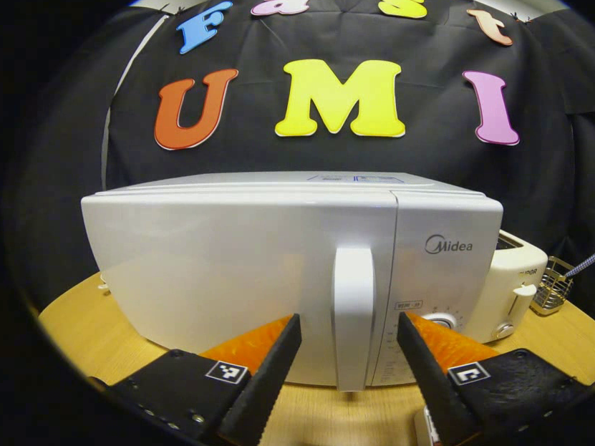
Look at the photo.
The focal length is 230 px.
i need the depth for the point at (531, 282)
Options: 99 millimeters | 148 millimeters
148 millimeters
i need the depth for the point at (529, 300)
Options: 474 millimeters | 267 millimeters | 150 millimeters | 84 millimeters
150 millimeters
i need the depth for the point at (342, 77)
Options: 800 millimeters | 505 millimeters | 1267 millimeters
505 millimeters
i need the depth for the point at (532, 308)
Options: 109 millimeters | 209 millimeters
209 millimeters
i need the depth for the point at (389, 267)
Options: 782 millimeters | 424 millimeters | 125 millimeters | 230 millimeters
125 millimeters
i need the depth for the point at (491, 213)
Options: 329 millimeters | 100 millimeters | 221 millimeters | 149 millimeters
100 millimeters
